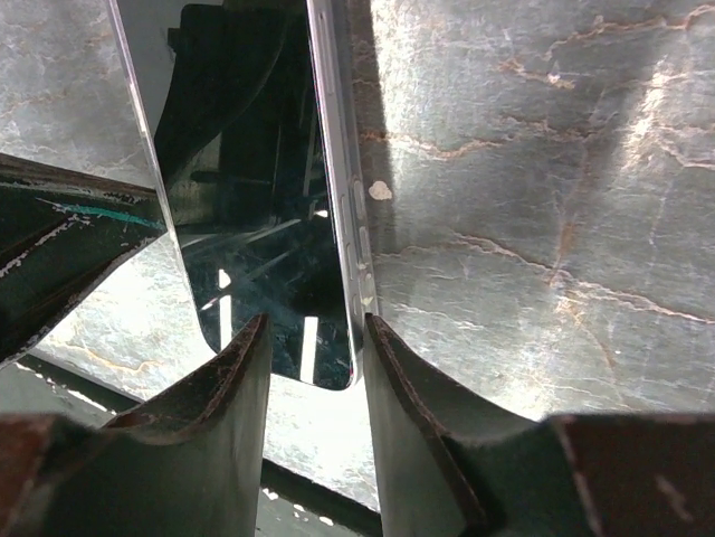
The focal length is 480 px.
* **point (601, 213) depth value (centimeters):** 12.8
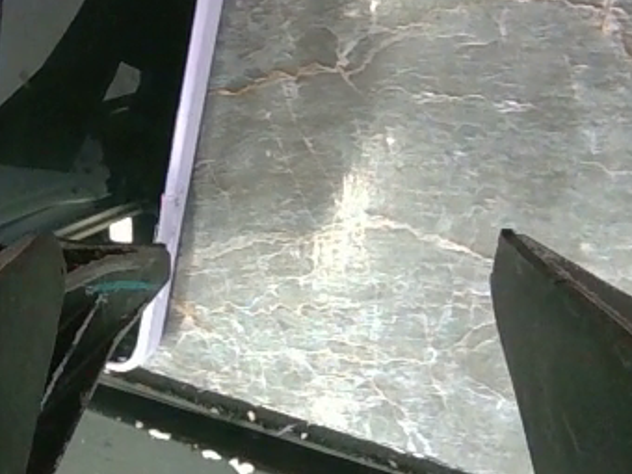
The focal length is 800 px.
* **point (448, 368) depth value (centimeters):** 24.0
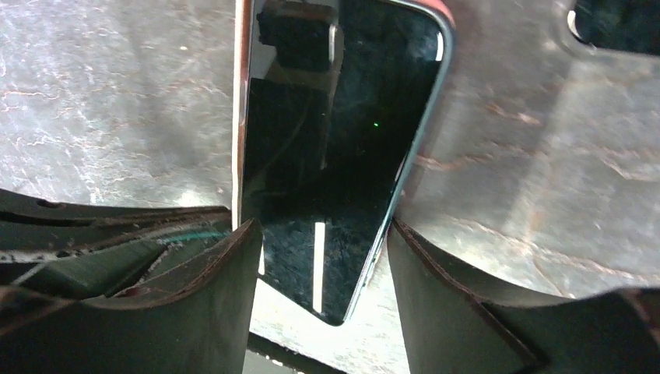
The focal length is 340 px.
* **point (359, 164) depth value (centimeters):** 13.2
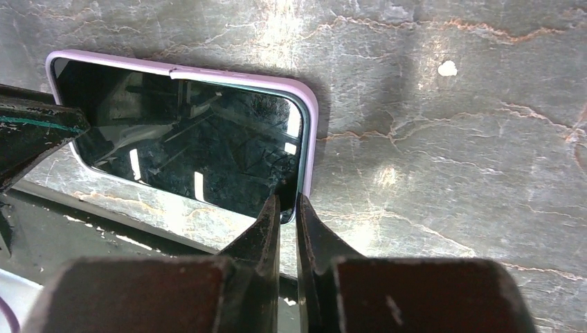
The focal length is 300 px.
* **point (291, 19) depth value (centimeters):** 12.7
